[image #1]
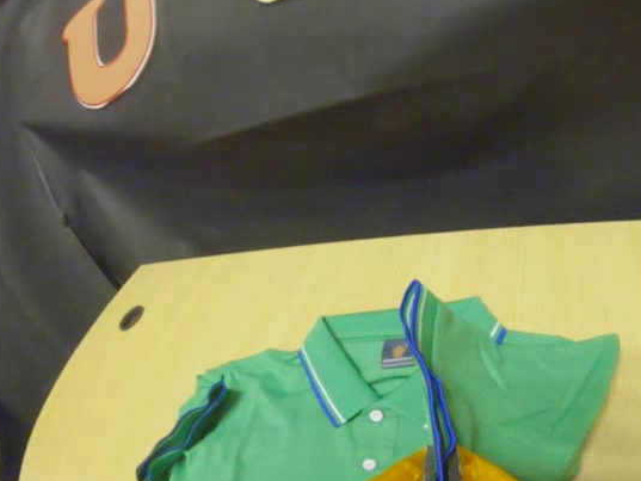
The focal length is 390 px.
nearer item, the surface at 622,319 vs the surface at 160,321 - the surface at 622,319
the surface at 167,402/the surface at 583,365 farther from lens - the surface at 167,402
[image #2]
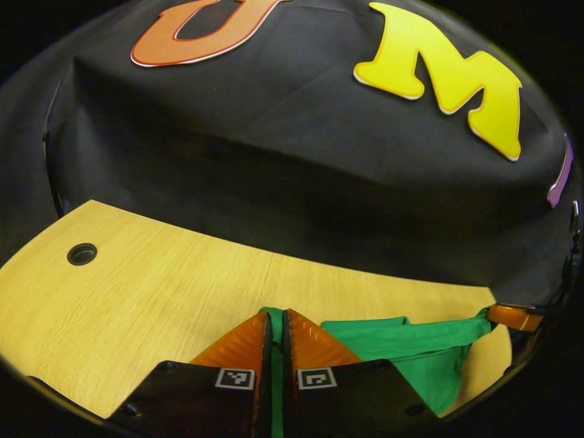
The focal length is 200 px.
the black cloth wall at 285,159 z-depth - 22.5 cm
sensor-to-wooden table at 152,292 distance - 19.0 cm
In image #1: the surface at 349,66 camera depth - 35.8 cm
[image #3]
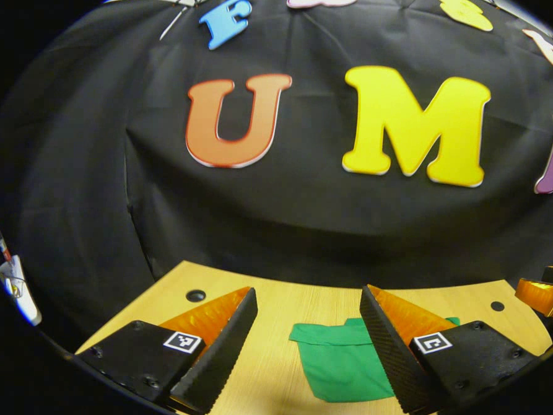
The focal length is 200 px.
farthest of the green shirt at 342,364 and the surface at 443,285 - the surface at 443,285
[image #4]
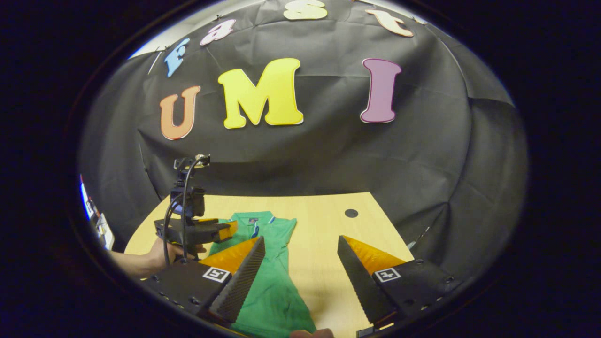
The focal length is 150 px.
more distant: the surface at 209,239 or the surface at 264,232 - the surface at 264,232
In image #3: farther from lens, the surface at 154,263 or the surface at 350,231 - the surface at 154,263
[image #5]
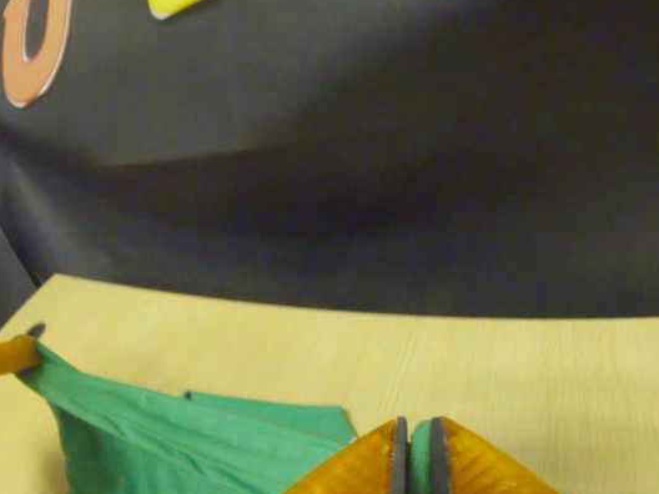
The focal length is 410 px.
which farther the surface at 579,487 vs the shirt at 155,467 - the shirt at 155,467
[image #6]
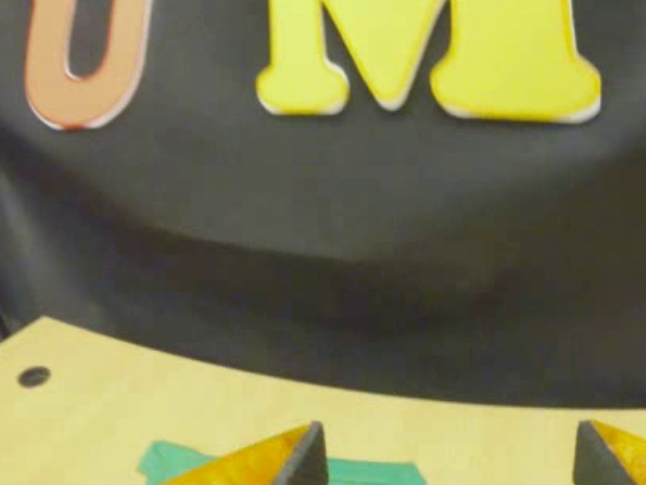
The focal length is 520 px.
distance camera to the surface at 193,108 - 56.1 cm
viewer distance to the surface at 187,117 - 56.9 cm
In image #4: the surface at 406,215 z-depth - 55.7 cm
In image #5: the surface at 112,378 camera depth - 35.8 cm
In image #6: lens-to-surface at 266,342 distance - 66.3 cm
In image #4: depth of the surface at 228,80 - 45.3 cm
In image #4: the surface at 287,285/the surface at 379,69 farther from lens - the surface at 379,69
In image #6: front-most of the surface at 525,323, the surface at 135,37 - the surface at 525,323
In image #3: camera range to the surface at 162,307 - 38.3 cm
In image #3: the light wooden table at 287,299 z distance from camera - 44.3 cm
